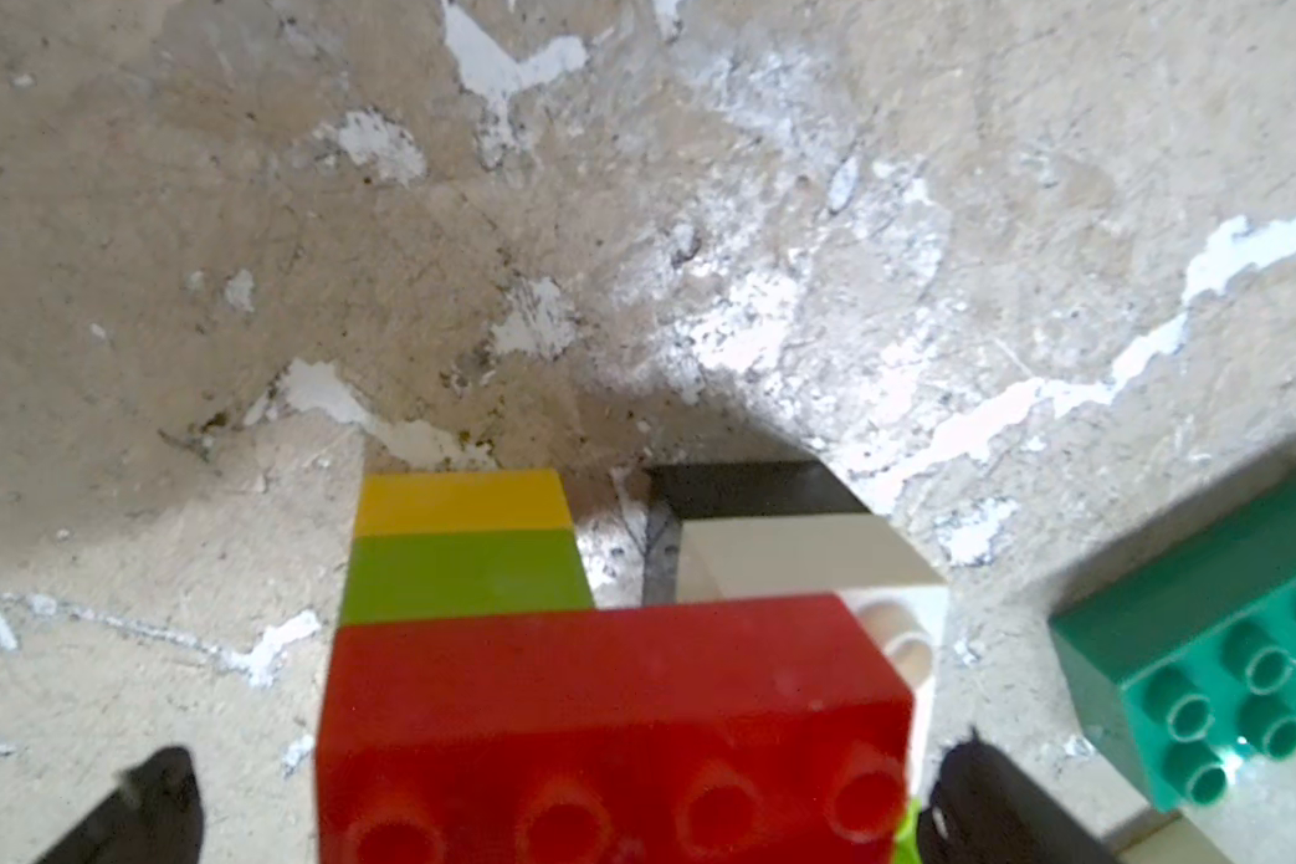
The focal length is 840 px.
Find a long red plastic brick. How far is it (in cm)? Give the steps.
Location: (616, 729)
Edges: (318, 832), (907, 793)
Apparent span = sqrt((907 - 318)**2 + (832 - 793)**2) = 590 px
Actual span ~ 6.0 cm
Distance = focal length * actual span / apparent span = 840 * 6.0 / 590 = 8.5 cm
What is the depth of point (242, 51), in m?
0.12
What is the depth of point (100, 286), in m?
0.12
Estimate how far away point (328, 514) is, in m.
0.14
